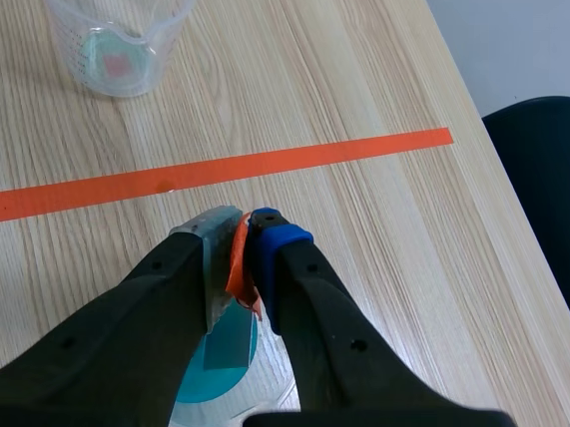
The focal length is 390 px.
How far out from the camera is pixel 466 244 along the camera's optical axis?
39.4cm

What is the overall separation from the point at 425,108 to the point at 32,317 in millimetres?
411

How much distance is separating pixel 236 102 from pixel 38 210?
0.175m

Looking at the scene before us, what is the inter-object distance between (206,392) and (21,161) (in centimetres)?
19.6

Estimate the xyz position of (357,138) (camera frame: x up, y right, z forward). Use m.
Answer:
(0.073, 0.071, 0.381)

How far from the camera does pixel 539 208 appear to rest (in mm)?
462

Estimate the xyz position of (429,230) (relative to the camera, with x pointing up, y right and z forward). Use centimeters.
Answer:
(-1.7, 14.1, 38.1)

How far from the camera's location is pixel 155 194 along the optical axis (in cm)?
28.8

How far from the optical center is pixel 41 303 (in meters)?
0.239

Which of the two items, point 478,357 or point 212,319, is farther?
point 478,357

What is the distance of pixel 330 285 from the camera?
0.084 metres

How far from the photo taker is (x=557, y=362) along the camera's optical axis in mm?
394

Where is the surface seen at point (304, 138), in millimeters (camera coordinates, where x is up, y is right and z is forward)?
(69, 18, 356)

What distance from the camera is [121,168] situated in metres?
0.284

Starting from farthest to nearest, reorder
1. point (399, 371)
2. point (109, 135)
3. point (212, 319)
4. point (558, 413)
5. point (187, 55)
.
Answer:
point (558, 413)
point (187, 55)
point (109, 135)
point (212, 319)
point (399, 371)

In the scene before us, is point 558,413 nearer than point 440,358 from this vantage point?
No

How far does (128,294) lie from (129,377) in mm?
15

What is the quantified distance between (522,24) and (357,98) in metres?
0.703

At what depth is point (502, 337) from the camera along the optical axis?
1.232 feet

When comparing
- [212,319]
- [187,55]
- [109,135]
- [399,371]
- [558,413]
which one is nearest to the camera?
[399,371]

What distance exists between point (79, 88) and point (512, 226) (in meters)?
0.443

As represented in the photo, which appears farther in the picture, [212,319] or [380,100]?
[380,100]

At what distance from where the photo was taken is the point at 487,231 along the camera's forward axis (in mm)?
412
